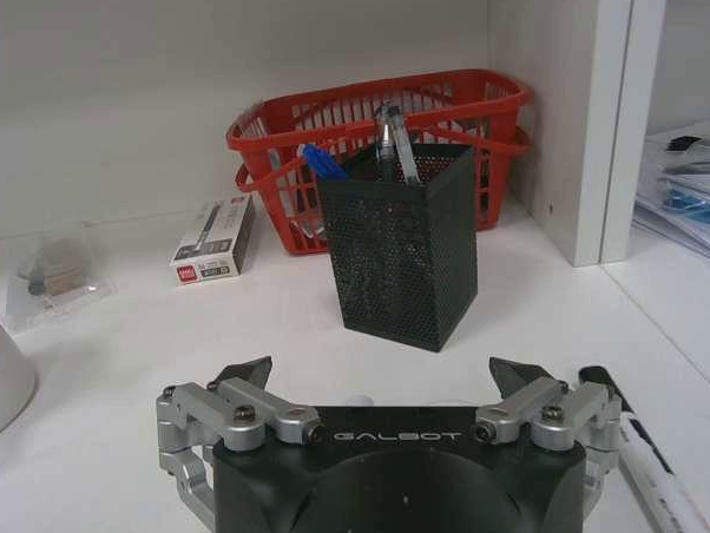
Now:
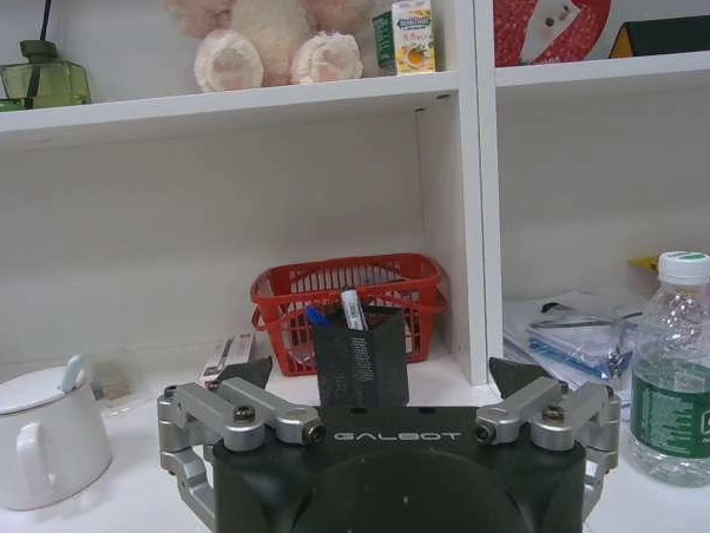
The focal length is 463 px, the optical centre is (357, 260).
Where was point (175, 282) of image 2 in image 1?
[135, 129]
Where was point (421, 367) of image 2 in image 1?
[490, 238]
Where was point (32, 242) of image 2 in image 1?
out of view
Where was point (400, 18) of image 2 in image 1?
out of view
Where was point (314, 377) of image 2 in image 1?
[330, 260]
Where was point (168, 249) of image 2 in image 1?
[115, 80]
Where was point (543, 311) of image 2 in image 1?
[676, 149]
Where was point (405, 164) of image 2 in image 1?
out of view
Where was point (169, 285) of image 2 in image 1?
[128, 135]
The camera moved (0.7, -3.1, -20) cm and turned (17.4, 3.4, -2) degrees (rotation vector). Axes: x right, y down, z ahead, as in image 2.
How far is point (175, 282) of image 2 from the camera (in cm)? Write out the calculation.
Same point in image 1: (135, 129)
Lens distortion: small
With the camera's turn undone = (135, 129) rotated by (-17.4, -3.4, 2) degrees = (112, 263)
Parallax in x = 112 - 175 = -63 px
Pixels from centre = 112 - 357 = -245 px
Depth = (focal length × move right - pixels from centre × move ahead) / parallax = (463 × 0.7 - (-245) × (-20)) / (-63) = (324.1 - 4900) / (-63) = -4575.9 / (-63) = 72.6 cm
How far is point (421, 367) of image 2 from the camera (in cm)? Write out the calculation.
Same point in image 1: (490, 238)
Lens distortion: small
With the camera's turn undone = (490, 238) rotated by (-17.4, -3.4, 2) degrees = (463, 385)
Parallax in x = 463 - 421 = 42 px
Pixels from centre = 463 - 357 = 106 px
Depth = (focal length × move right - pixels from centre × move ahead) / parallax = (463 × 0.7 - 106 × (-20)) / 42 = (324.1 - (-2120)) / 42 = 2444.1 / 42 = 58.2 cm
